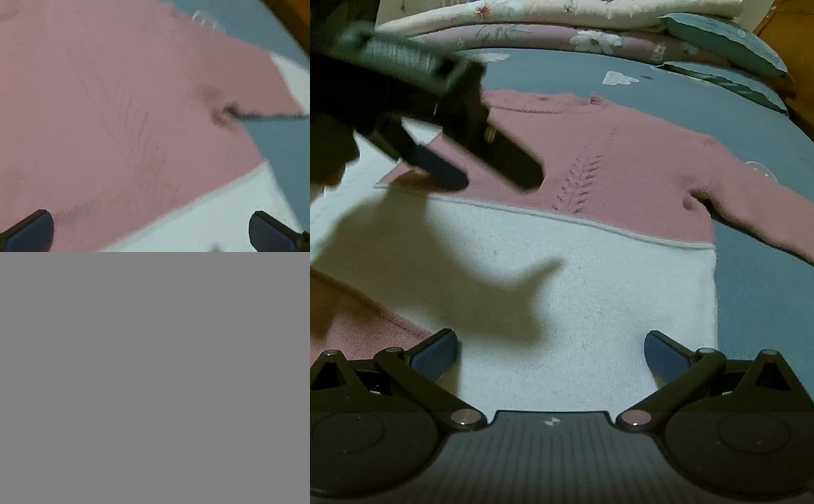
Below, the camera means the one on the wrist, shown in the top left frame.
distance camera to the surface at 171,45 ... 12 in
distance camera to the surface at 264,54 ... 17 in
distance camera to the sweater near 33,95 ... 7 in
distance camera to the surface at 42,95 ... 8 in
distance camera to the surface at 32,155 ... 6 in
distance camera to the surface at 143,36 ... 11 in
